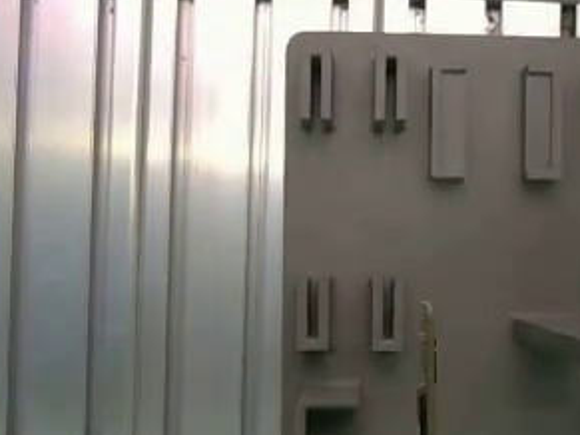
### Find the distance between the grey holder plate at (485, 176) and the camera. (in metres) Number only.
0.395

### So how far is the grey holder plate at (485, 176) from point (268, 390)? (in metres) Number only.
0.155

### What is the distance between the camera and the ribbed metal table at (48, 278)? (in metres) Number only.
0.416

